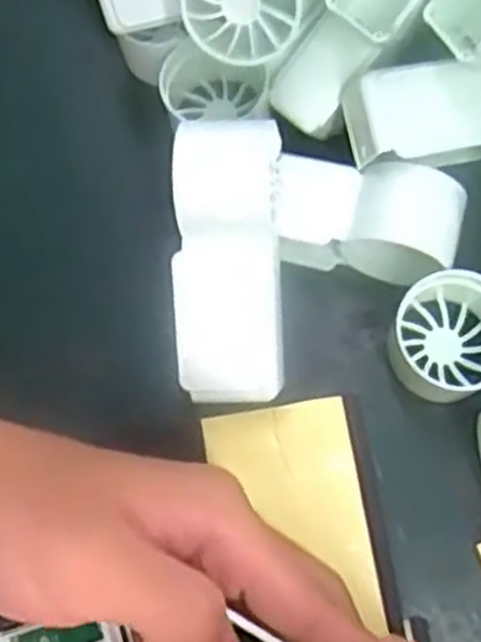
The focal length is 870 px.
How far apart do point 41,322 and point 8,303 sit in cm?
1.5

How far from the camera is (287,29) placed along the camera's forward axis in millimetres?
275

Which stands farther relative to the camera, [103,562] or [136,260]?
[136,260]

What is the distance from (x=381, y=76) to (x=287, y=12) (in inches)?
1.69

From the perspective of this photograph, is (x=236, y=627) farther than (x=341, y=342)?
No

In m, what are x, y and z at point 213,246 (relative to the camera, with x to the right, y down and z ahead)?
(-0.009, -0.024, 0.284)

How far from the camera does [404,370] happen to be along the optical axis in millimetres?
318

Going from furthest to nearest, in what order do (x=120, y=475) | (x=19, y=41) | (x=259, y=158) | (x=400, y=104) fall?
1. (x=19, y=41)
2. (x=400, y=104)
3. (x=259, y=158)
4. (x=120, y=475)

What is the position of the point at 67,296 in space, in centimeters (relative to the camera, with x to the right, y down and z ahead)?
(-6.6, -1.0, 33.3)

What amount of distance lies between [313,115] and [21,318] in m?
0.14

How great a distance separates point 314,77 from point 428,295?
9.1 centimetres

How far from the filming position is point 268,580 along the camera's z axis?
0.829 ft

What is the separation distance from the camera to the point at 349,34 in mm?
307

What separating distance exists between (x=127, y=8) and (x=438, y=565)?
8.79 inches

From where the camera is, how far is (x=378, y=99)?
0.991ft

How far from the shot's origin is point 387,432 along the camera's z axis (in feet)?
1.03

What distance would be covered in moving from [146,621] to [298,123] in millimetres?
183

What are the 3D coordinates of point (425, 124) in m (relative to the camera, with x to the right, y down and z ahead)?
(0.067, -0.071, 0.311)

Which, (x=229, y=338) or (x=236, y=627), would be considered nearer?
(x=236, y=627)

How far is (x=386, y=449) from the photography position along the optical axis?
31.3cm

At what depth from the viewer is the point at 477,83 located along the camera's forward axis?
299 millimetres

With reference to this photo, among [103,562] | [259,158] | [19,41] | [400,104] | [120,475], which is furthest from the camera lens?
[19,41]

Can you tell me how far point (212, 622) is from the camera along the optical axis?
229mm
